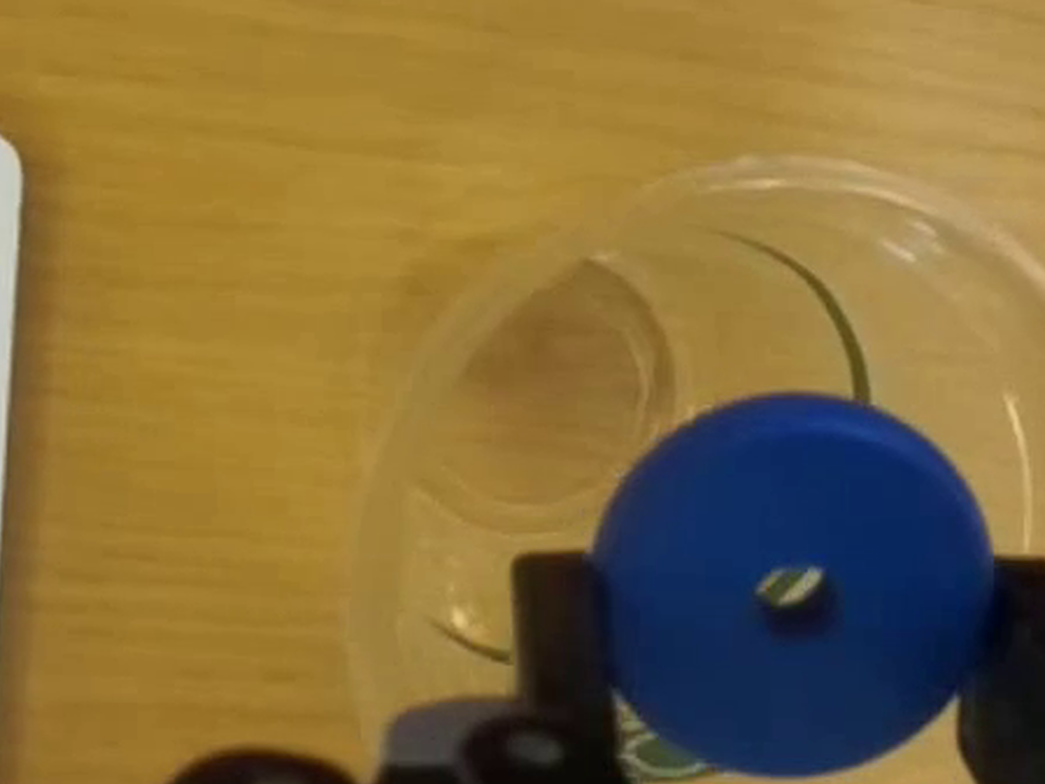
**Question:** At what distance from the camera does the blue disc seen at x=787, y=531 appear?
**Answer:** 6.1 inches.

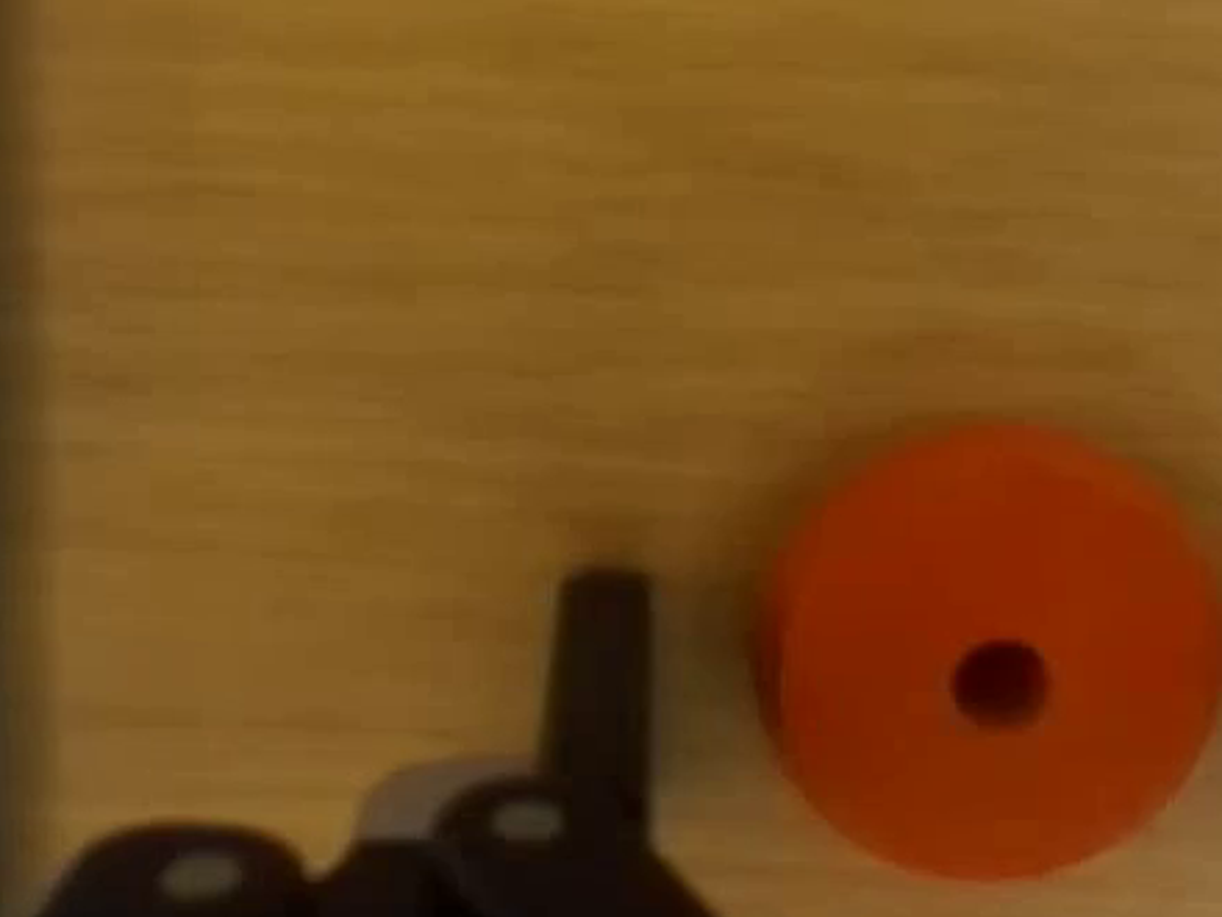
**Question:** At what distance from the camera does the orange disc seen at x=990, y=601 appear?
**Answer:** 6.1 inches.

